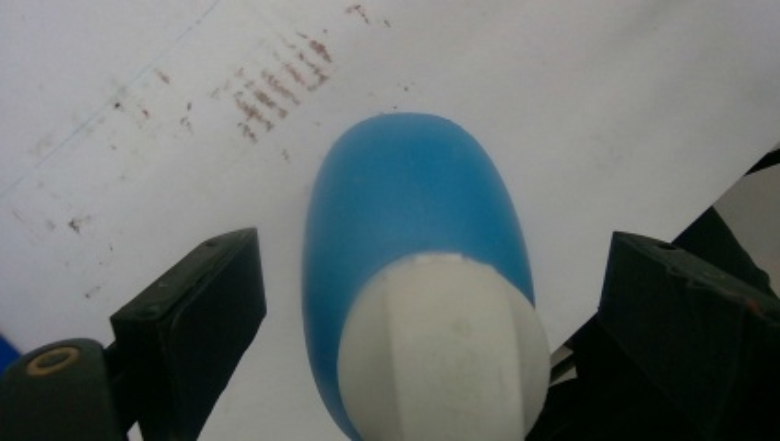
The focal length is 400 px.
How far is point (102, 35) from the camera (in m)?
0.234
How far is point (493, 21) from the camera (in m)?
0.247
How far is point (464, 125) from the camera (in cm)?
24.8
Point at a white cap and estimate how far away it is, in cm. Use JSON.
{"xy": [446, 353], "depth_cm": 5.3}
